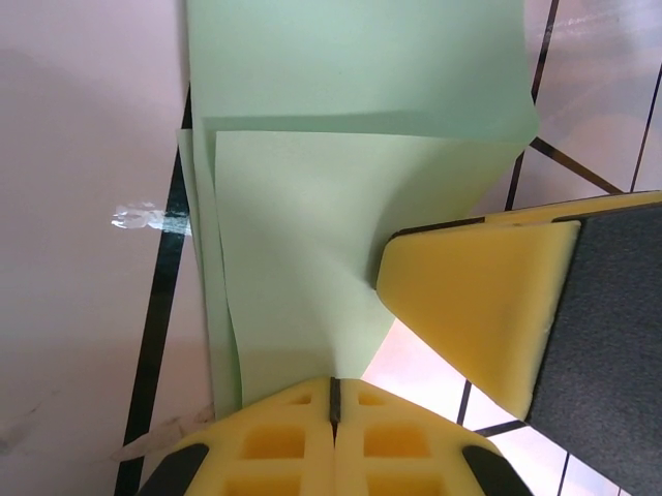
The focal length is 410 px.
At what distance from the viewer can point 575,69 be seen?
14.0 cm

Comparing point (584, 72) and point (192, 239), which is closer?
point (192, 239)

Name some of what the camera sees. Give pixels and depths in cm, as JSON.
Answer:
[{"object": "paper", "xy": [341, 197], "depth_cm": 8.6}]

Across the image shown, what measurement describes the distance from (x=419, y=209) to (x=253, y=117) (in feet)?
0.157

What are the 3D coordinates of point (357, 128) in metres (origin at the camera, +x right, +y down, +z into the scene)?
(0.006, -0.026, 0.087)

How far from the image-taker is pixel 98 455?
0.222 ft

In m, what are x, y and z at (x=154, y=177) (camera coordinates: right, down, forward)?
(-0.028, -0.012, 0.066)

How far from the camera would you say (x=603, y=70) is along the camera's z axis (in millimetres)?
152

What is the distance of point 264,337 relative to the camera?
0.082 metres

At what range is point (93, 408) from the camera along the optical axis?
6.6cm

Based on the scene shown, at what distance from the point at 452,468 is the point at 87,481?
0.194 ft

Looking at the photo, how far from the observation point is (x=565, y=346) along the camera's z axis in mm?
63

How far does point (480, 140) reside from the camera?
0.375 feet

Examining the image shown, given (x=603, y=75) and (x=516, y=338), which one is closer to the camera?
(x=516, y=338)

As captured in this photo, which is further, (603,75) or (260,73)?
(603,75)

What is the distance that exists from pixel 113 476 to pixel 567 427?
0.075m

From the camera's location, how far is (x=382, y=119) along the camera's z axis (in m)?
0.091

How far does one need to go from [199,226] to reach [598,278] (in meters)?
0.064
